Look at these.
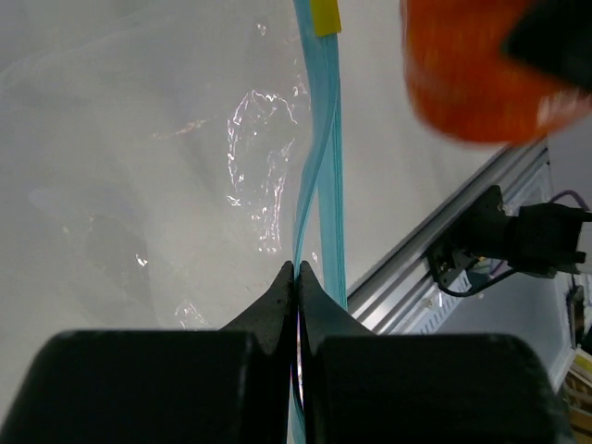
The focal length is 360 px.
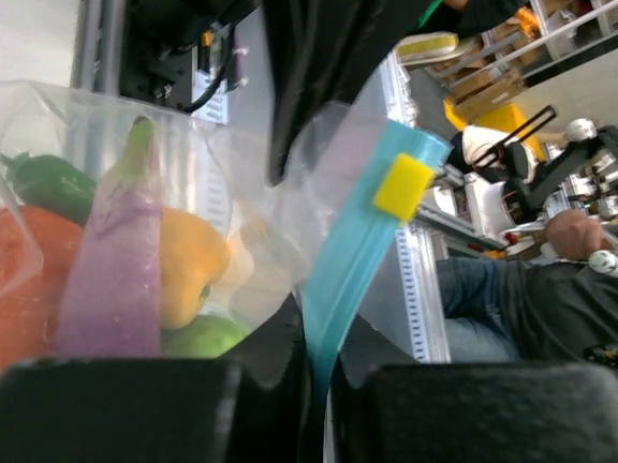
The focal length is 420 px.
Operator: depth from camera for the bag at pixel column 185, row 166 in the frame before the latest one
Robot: 28.4 centimetres.
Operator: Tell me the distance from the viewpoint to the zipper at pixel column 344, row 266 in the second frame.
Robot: 9.0 centimetres.
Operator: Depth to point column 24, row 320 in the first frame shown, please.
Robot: 23.0 centimetres.
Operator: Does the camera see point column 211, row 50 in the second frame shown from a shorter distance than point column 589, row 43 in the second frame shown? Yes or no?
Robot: Yes.
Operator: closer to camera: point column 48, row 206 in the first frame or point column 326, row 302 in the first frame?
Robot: Point column 326, row 302 in the first frame.
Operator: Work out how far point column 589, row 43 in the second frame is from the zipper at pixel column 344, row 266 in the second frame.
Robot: 458.9 centimetres.
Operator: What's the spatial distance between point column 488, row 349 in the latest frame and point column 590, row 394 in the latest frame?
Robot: 99.9 centimetres.
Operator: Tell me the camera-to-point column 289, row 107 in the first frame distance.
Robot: 33.9 centimetres.
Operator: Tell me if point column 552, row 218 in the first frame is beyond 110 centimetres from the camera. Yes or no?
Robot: No.
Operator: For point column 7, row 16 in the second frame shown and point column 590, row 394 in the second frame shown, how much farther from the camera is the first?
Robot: 29.6 centimetres.
